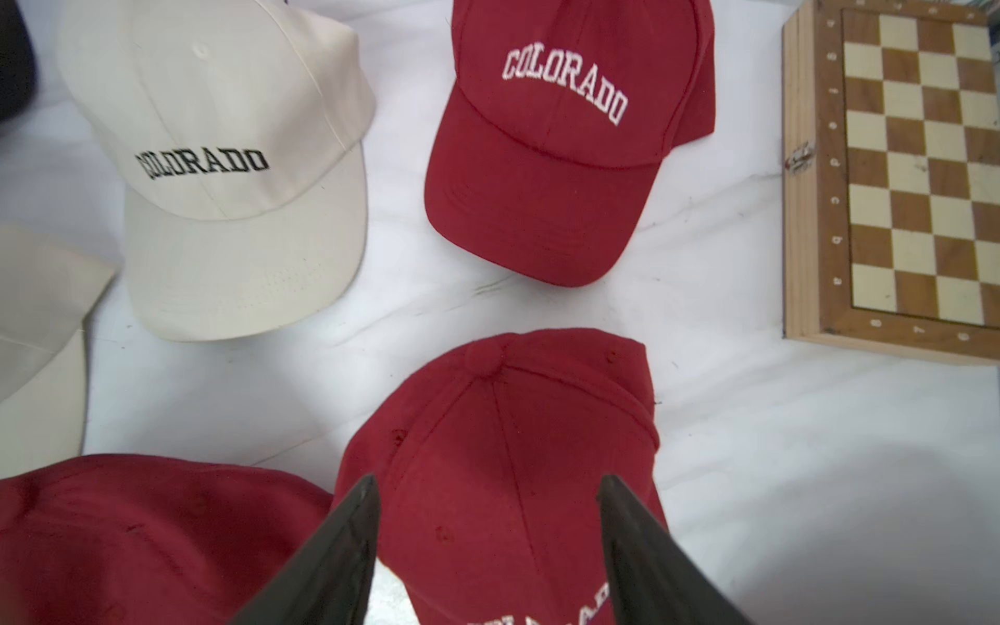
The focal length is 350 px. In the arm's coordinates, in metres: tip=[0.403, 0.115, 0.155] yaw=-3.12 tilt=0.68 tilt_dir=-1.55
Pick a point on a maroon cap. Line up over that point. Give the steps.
Maroon cap: pixel (503, 433)
Spot straight below the gripper: (490, 463)
Offset right in the image ~ 0.005 m
Offset up in the image ~ 0.011 m
Image right, in the arm's axes = (cos(yaw), sin(yaw)) = (cos(-3.12), sin(-3.12)) = (-1.000, -0.022)
Image up, in the arm's axes = (-sin(yaw), cos(yaw)) = (0.022, -1.000)
Move = offset right * image right + offset up * image up = 0.005 * (-1.000, -0.022) + 0.011 * (0.022, -1.000) = (-0.005, -0.011) m
Goal = tip + move = (0.403, 0.115) + (-0.005, -0.011) = (0.398, 0.104) m
Length of the move = sqrt((-0.005)**2 + (-0.011)**2) = 0.012 m
Lined up before moving (within 0.02 m)? 0.012 < 0.02, so yes
